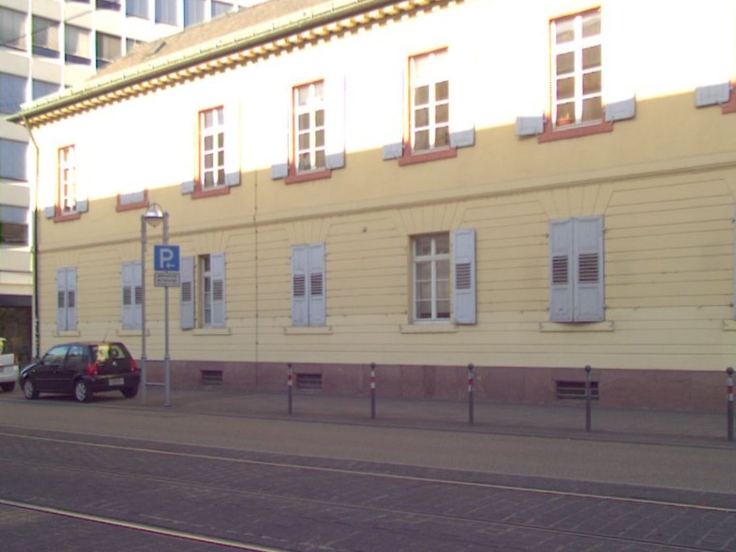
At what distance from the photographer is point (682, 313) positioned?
1568cm

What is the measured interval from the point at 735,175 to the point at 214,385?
14004 millimetres

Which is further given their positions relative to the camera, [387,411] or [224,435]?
[387,411]

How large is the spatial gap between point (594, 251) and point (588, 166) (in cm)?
163

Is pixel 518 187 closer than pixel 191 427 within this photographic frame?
No

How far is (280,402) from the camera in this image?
19157 mm

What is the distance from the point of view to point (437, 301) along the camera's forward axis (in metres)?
19.0

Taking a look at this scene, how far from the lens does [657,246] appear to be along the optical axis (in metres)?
16.0

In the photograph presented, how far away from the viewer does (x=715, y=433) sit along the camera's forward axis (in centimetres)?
1245

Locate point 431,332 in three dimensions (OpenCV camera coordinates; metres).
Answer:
(1.41, 1.24, 18.75)

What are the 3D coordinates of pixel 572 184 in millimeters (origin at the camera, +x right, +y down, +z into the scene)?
(4046, -1748, 16995)

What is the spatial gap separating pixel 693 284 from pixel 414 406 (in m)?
5.82

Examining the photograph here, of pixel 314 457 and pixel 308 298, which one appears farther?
pixel 308 298

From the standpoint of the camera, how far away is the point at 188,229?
23.6m

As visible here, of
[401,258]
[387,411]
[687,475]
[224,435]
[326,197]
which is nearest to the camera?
[687,475]

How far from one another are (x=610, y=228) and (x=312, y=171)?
312 inches

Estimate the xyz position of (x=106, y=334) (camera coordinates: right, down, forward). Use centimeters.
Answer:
(-822, 179, 2575)

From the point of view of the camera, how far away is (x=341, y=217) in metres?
20.4

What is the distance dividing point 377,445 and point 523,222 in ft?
24.4

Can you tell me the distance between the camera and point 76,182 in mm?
27054

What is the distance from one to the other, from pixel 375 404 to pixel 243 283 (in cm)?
603

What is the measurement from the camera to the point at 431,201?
18873 millimetres

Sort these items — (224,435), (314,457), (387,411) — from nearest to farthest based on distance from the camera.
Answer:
1. (314,457)
2. (224,435)
3. (387,411)
